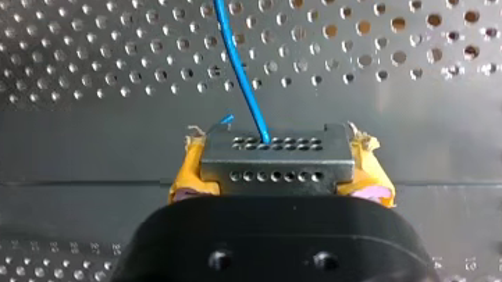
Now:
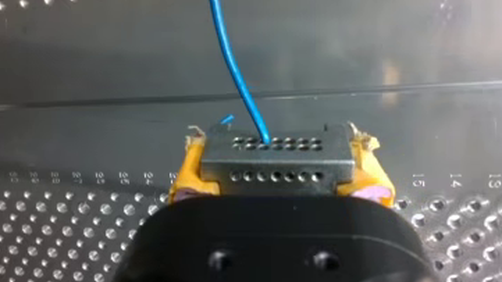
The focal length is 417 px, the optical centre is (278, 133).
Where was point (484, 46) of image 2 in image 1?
[458, 147]
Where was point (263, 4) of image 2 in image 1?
[263, 101]
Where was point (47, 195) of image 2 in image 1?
[51, 262]
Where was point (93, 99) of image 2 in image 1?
[101, 176]
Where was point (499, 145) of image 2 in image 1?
[473, 232]
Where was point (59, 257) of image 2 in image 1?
out of view
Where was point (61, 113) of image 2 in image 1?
[69, 187]
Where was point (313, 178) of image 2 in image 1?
moved
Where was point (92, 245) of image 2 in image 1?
out of view
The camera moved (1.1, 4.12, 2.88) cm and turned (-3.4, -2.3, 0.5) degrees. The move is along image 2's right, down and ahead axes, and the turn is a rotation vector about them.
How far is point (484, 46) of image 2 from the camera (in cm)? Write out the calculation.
In image 1: (458, 147)
Lens distortion: small
Corrected for the turn = (458, 147) rotated by (3.4, 2.3, -0.5) degrees = (478, 121)
Parallax in y = 121 − 46 = 75 px
Pixels from centre = 121 − 133 = -12 px
Depth = (focal length × move down − pixels from centre × move ahead) ÷ parallax = (417 × 4.12 − (-12) × 2.88) ÷ 75 = (1718.04 − (-34.56)) ÷ 75 = 1752.6 ÷ 75 = 23.4 cm
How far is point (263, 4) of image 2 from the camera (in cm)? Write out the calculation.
In image 1: (263, 101)
Lens distortion: small
Corrected for the turn = (263, 101) rotated by (3.4, 2.3, -0.5) degrees = (279, 76)
Parallax in y = 76 − 4 = 72 px
Pixels from centre = 76 − 133 = -57 px
Depth = (focal length × move down − pixels from centre × move ahead) ÷ parallax = (417 × 4.12 − (-57) × 2.88) ÷ 72 = (1718.04 − (-164.16)) ÷ 72 = 1882.2 ÷ 72 = 26.1 cm
